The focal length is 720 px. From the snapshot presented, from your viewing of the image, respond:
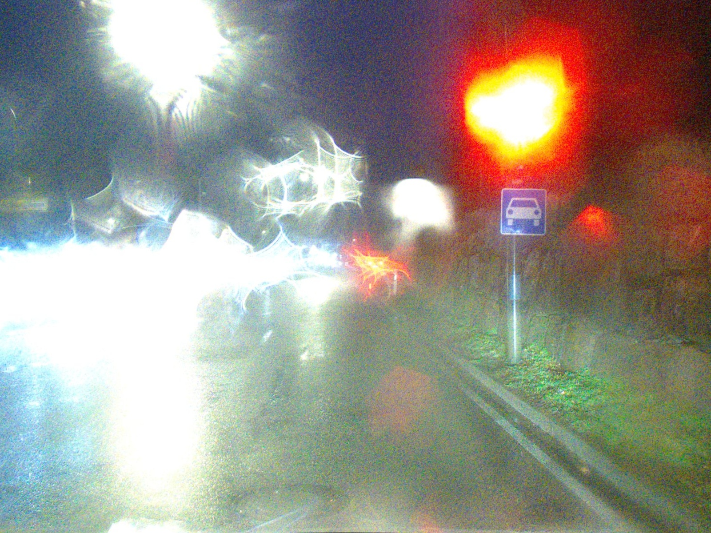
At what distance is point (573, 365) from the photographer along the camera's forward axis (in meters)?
8.99

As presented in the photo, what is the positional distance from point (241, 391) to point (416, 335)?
7113 millimetres

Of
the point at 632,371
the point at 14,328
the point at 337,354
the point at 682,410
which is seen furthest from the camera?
the point at 14,328

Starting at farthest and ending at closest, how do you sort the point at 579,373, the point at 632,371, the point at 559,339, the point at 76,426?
1. the point at 559,339
2. the point at 579,373
3. the point at 632,371
4. the point at 76,426

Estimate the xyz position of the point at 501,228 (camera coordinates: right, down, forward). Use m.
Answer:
(2.00, -0.50, 9.84)

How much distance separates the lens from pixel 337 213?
70.5 metres

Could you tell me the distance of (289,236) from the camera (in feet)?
231

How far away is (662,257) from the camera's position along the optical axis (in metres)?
6.74

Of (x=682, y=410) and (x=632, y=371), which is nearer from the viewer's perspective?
(x=682, y=410)

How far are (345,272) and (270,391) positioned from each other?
62125 mm

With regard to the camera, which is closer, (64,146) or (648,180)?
(648,180)

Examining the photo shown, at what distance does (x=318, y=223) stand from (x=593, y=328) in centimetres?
6257

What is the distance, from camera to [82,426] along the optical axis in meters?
6.63

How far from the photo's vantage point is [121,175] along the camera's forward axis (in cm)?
1921

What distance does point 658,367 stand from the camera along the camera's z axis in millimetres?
6586

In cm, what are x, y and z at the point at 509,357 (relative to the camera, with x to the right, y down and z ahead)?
(213, 121, 998)

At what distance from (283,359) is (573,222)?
471 cm

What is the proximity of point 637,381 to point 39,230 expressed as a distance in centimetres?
1615

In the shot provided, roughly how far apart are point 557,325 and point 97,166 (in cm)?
1378

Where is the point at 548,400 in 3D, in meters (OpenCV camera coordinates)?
(1.95, 1.29, 7.30)

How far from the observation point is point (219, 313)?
20864mm

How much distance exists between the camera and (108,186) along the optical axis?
19.1 metres

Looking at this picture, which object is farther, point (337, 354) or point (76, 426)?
point (337, 354)
